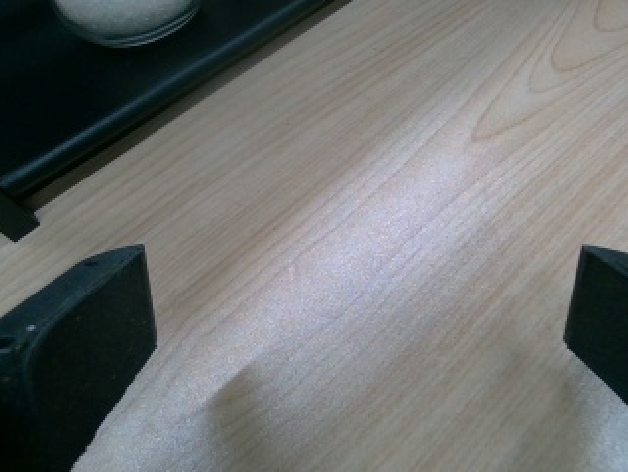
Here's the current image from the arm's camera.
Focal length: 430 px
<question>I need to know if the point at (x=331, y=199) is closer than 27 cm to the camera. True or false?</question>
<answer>true</answer>
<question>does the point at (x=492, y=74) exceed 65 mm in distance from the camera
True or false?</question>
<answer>true</answer>
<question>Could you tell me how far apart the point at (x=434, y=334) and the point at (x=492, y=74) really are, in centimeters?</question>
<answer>10.3 cm</answer>
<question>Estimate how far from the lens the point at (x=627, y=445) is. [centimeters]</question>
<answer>9.0 cm</answer>
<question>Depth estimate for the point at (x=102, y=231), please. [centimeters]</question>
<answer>14.4 cm</answer>
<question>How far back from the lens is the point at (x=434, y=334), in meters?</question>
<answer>0.108 m</answer>
